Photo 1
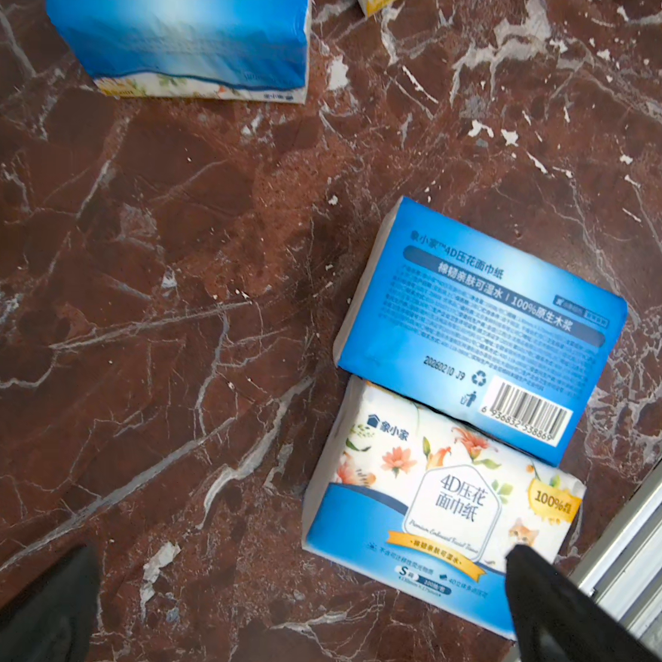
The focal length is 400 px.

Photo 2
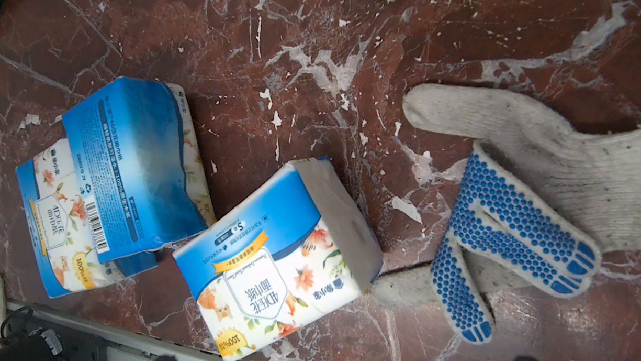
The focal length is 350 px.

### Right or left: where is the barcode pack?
Left.

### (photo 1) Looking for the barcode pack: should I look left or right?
Right.

